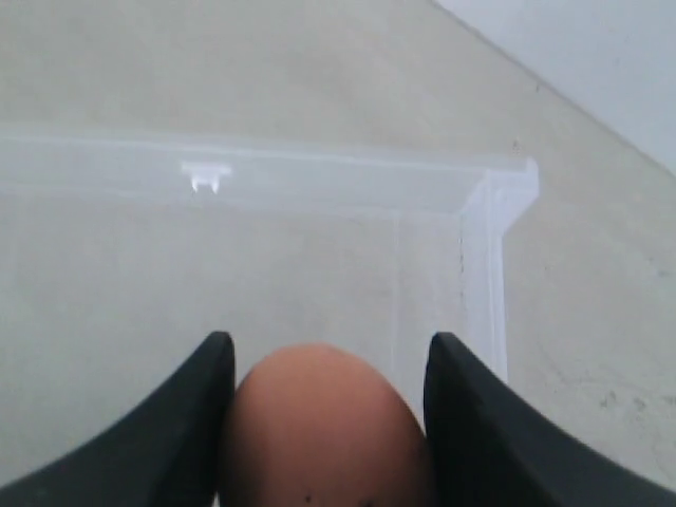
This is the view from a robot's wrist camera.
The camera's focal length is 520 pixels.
Question: How far from the camera would you say point (607, 383) is? Tell me briefly.
Answer: Estimated at 28.5 cm.

Question: Would you say point (507, 442) lies more than 4.4 cm from where the camera is? Write 1 for yes and 0 for no.
Answer: 1

Question: Tell me the distance between point (551, 376) and point (664, 417). Tell me briefly.
Answer: Around 6.0 cm.

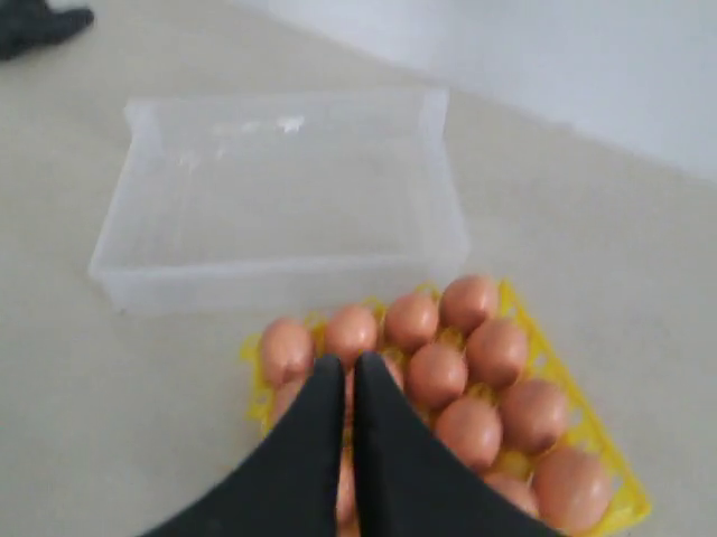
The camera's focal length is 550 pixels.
Question: How far from the camera would you say point (556, 399) is? Tell me briefly.
Answer: Estimated at 36.3 cm.

Question: Would you say point (46, 39) lies more than 50 cm from where the camera is? Write 1 for yes and 0 for no.
Answer: 1

Question: Tell me the distance between point (686, 243) and point (556, 399). Tell me briefly.
Answer: Around 30.6 cm.

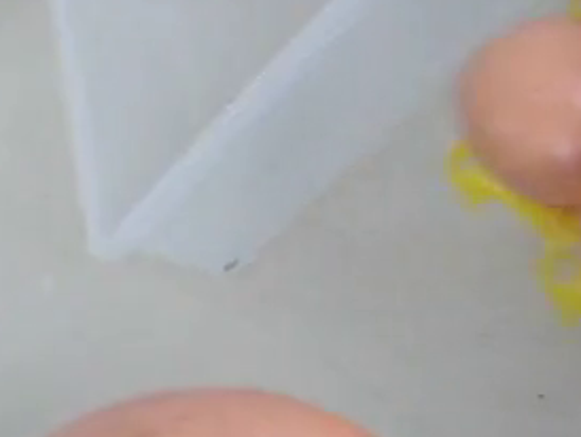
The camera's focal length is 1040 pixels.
Question: How far from the camera would you say point (333, 385) is? Tell me briefly.
Answer: Estimated at 34.9 cm.

Question: Would you say point (319, 368) lies more than 17 cm from where the camera is? Write 1 for yes and 0 for no.
Answer: 1

Question: Tell me the distance between point (541, 115) and point (230, 47). Tell me briefly.
Answer: Around 24.1 cm.

